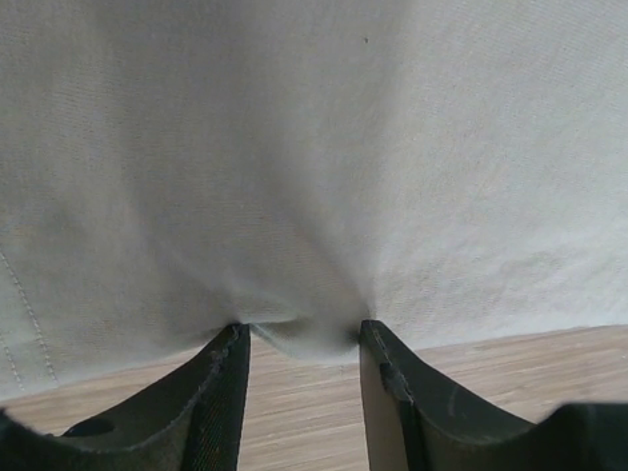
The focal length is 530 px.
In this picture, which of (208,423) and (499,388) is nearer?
(208,423)

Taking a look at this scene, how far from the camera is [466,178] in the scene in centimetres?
13.3

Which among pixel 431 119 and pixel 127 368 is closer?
pixel 431 119

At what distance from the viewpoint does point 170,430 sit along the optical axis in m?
0.07

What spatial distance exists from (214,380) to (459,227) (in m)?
0.08

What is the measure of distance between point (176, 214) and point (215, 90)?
30mm

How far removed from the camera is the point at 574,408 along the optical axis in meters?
0.04

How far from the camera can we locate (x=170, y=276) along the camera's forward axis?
0.13 metres

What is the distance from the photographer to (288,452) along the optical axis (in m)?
0.22

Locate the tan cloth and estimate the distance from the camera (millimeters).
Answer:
(291, 136), 112 millimeters

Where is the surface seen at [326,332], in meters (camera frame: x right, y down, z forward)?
(0.004, 0.030, 0.159)

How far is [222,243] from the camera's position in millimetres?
126

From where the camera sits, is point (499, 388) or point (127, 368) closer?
point (127, 368)

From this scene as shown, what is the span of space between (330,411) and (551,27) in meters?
0.15

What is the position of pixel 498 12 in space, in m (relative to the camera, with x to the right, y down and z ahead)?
(0.037, -0.045, 0.106)

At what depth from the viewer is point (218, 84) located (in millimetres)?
101

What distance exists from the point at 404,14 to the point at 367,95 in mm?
17

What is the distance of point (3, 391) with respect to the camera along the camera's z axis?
0.14 meters
